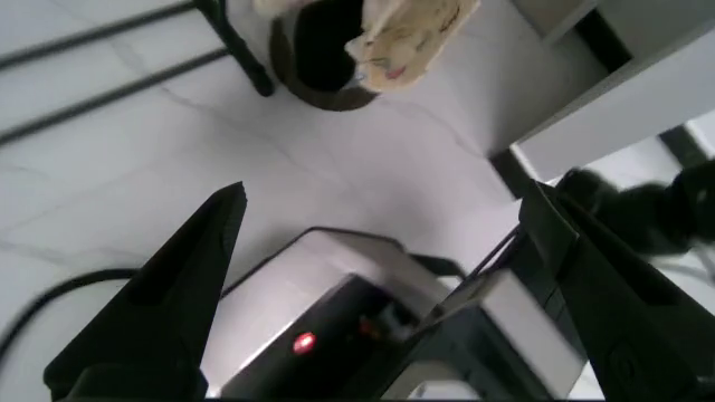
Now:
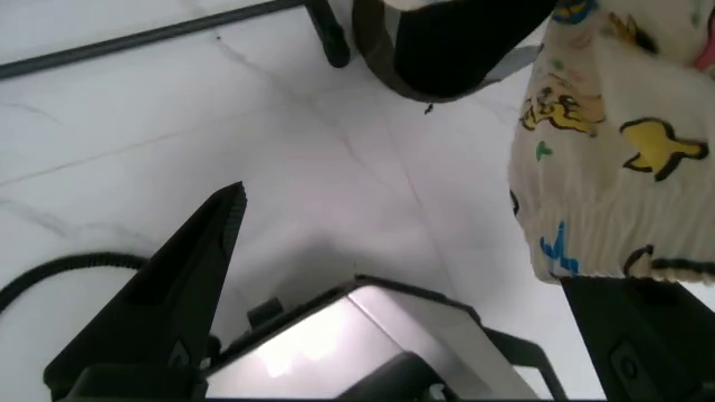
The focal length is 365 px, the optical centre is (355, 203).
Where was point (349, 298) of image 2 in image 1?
[301, 242]
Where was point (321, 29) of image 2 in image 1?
[247, 69]
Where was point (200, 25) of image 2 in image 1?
[149, 81]
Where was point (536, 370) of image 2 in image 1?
[456, 277]
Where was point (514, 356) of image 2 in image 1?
[437, 270]
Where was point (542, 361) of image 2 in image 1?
[459, 270]
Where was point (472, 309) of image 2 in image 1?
[395, 241]
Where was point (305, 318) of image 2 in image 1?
[271, 261]
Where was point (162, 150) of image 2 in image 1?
[135, 182]
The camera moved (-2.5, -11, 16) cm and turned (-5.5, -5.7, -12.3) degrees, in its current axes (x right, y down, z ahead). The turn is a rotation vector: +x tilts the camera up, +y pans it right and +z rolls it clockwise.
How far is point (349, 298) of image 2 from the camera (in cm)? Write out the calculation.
In image 1: (301, 242)
Lens distortion: small
Corrected for the turn = (301, 242) rotated by (5.5, 5.7, 12.3) degrees = (334, 198)
Shift in y = 198 - 298 = -100 px
Pixels from centre = 198 - 203 = -5 px
Depth = (focal length · move down - pixels from centre · move ahead) / shift = (365 · (-11) - (-5) · 16) / (-100) = (-4015 - (-80)) / (-100) = -3935 / (-100) = 39.4 cm
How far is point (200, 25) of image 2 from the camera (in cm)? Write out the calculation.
In image 1: (149, 81)
Lens distortion: small
Corrected for the turn = (149, 81) rotated by (5.5, 5.7, 12.3) degrees = (220, 10)
Shift in x = 220 - 200 = 20 px
Pixels from centre = 220 - 355 = -135 px
Depth = (focal length · move right - pixels from centre · move ahead) / shift = (365 · (-2.5) - (-135) · 16) / 20 = (-912.5 - (-2160)) / 20 = 1247.5 / 20 = 62.4 cm
